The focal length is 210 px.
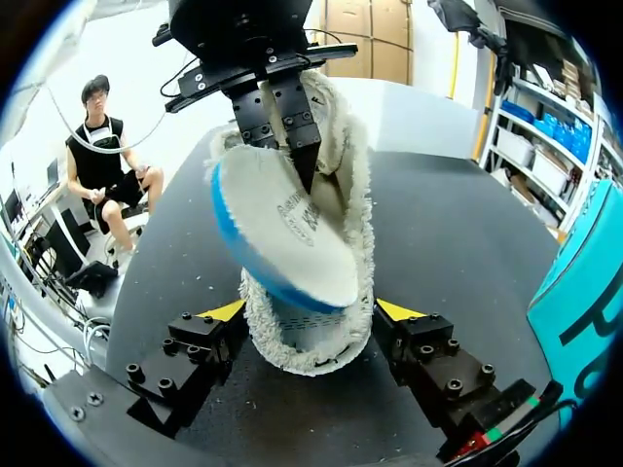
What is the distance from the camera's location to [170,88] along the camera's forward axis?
0.970m

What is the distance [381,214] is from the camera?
21.2 cm

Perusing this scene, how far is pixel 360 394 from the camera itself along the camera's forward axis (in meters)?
0.088

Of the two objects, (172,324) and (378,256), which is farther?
(378,256)

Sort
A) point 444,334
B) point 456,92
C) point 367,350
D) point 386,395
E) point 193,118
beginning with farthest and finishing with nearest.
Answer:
point 193,118, point 456,92, point 367,350, point 386,395, point 444,334

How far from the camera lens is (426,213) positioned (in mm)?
216

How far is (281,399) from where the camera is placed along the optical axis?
0.086 m

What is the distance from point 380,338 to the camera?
0.304ft

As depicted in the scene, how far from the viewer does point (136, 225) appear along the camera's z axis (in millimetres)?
1314

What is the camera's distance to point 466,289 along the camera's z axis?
136 millimetres

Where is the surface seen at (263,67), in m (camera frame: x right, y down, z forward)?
(-0.029, -0.098, 0.093)

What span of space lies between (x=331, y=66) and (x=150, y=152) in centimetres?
155.7

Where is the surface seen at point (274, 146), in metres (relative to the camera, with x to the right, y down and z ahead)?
(-0.023, -0.053, 0.120)

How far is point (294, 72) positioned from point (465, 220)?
0.822 feet

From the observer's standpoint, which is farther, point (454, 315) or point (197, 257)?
point (197, 257)

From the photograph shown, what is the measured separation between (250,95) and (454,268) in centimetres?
21.4

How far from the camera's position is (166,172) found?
1.392 m

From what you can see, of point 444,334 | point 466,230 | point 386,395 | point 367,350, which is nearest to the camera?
point 444,334

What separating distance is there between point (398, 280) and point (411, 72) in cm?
179.1

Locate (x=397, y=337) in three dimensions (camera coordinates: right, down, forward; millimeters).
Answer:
(38, 47, 75)

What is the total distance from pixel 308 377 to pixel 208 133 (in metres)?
0.637

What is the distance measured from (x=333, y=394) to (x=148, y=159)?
1.953m

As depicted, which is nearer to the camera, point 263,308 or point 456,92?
point 263,308
